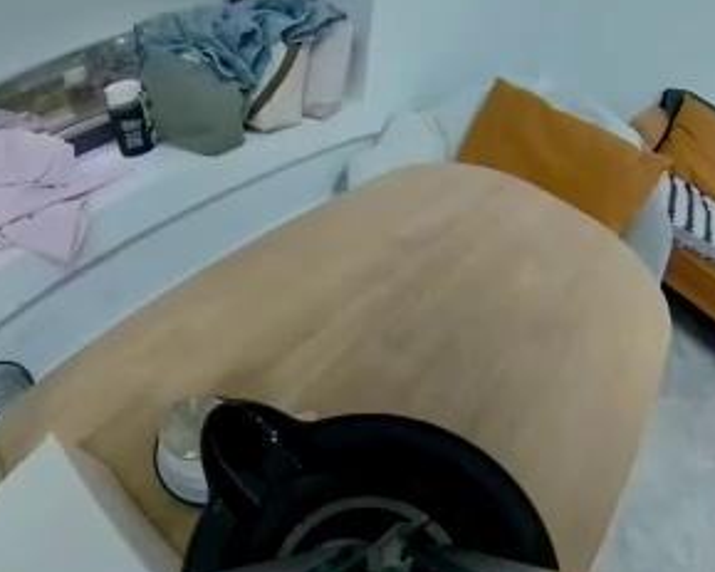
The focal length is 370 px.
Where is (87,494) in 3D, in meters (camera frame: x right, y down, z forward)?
(-0.159, 0.111, 0.168)

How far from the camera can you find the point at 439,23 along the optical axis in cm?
104.8

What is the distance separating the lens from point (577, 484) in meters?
0.263

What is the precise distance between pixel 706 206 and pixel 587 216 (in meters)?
0.853

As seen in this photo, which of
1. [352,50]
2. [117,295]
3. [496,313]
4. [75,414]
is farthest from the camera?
[352,50]

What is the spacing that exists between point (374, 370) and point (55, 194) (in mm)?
707

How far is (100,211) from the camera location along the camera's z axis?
2.086 feet

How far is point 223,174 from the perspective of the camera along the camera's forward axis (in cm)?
81.9

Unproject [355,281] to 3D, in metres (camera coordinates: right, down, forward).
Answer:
(-0.003, -0.006, 0.427)

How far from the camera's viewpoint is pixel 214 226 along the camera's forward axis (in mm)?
867

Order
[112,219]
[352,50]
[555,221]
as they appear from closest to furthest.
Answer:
[555,221] < [112,219] < [352,50]

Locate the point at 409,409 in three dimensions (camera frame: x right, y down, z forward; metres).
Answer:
(0.045, 0.107, 0.310)

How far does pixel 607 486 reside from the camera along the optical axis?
0.858 ft

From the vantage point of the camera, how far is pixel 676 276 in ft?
3.227

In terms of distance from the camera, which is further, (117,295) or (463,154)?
(463,154)

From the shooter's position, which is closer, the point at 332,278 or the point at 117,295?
the point at 332,278

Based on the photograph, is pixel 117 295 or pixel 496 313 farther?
pixel 117 295

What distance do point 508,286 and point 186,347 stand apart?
0.371 meters

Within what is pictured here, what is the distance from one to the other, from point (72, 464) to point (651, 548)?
105.9cm

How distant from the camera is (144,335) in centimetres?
35.4

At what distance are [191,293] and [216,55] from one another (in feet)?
1.900

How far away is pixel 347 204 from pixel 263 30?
1.568 ft

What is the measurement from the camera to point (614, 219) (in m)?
0.793
